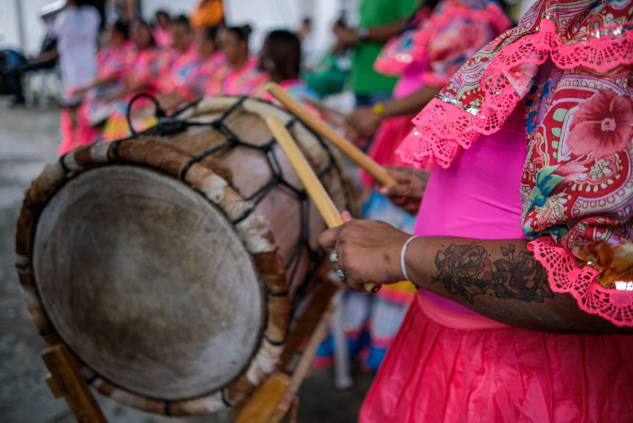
camera to the large drum distance pls
That's 956 millimeters.

Find the true width of the large drum.
I'd estimate 485 millimeters.

Do you know how wide the wooden drumstick located at column 309, row 180 is?
About 23 millimeters.

What would the white beaded bracelet measure tip to tip?
It comes to about 53 millimeters.

